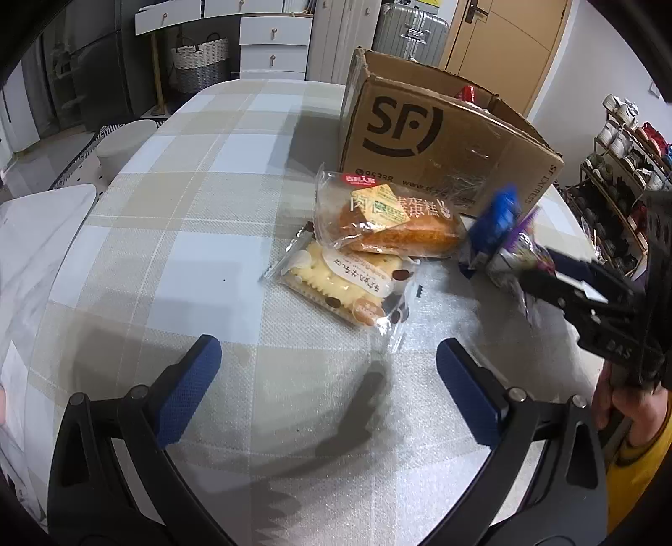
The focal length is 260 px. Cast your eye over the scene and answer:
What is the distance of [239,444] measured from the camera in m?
0.124

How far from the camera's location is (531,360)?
0.182 meters

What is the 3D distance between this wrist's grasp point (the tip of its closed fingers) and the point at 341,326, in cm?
5.2

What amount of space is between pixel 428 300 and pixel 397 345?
0.165ft

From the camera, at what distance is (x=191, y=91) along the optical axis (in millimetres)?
1320

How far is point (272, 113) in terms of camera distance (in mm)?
360

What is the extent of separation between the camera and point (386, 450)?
13.4cm

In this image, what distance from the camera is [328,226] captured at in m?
0.164

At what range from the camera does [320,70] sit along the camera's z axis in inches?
50.99

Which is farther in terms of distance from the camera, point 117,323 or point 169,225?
point 169,225

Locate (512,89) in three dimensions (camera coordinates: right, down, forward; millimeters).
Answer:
(1782, -1712, 1615)

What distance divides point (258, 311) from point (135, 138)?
1.296 m

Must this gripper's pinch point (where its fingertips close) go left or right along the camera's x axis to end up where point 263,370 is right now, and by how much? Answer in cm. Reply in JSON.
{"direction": "left", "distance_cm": 4.3}

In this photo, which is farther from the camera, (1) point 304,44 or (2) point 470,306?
(1) point 304,44

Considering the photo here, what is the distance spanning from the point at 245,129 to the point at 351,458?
0.389 meters

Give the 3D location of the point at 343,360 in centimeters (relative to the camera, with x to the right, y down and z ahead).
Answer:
(0.9, 6.5, 16.7)

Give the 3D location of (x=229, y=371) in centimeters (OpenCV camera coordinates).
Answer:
(-6.5, 6.9, 15.0)

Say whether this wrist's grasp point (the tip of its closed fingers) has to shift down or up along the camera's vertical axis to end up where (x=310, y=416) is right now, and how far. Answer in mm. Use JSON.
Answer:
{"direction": "down", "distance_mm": 60}

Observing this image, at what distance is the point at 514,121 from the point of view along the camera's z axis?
0.255 meters

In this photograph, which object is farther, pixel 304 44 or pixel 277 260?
pixel 304 44

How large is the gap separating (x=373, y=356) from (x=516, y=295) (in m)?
0.165

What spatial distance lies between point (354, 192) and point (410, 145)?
87 mm

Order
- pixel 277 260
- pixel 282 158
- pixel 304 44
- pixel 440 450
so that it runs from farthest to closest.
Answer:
pixel 304 44, pixel 282 158, pixel 277 260, pixel 440 450

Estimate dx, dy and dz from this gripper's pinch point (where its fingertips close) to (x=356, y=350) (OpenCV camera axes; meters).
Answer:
(0.018, 0.025, 0.042)

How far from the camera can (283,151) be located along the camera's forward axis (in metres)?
0.295

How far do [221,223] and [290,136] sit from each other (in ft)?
0.579

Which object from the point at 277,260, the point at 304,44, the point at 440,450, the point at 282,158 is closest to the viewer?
the point at 440,450
